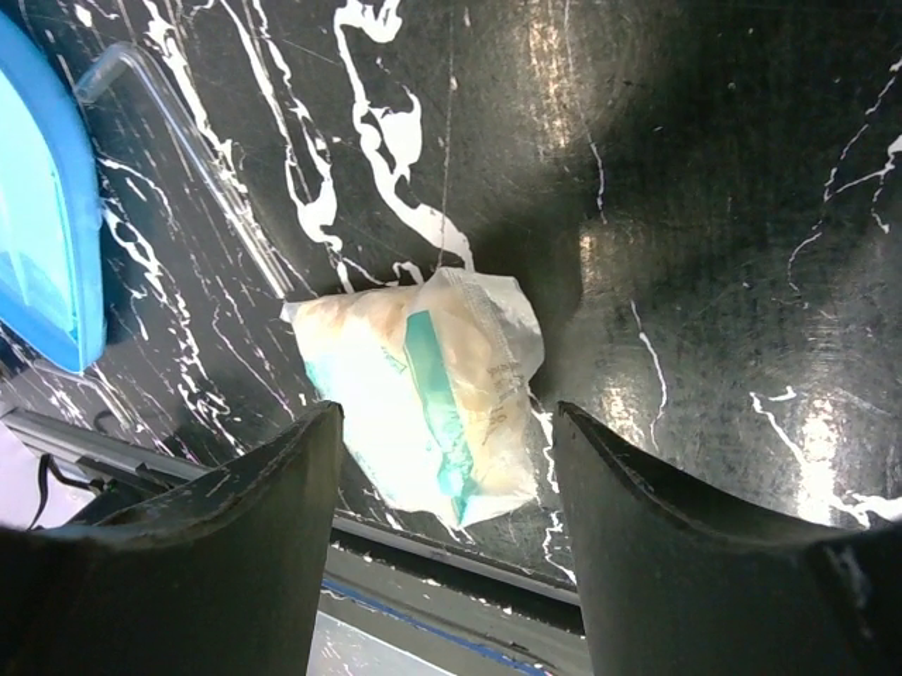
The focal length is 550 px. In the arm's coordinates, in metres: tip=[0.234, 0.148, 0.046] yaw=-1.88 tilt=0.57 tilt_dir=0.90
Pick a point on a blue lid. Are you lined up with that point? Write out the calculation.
Blue lid: pixel (51, 289)
Spot straight below the gripper: (450, 415)
Error right in the image: about -0.283 m
Error up in the image: about -0.061 m (as if seen from straight overhead; perspective puts the point's pixel above the landing spot)
Image right, in the arm's axes = (cos(yaw), sin(yaw)) = (cos(-1.88), sin(-1.88)) = (-0.304, -0.953)
Image up, in the arm's axes = (-sin(yaw), cos(yaw)) = (0.953, -0.304)
Move = error right * image right + error up * image up = -0.283 * (-0.304, -0.953) + (-0.061) * (0.953, -0.304) = (0.028, 0.288) m
Goal = tip + move = (0.234, 0.148) + (0.028, 0.288) = (0.262, 0.436) m
Length of the move = sqrt(0.028^2 + 0.288^2) = 0.289 m
Lined up (within 0.02 m)? 0.289 >= 0.02, so no
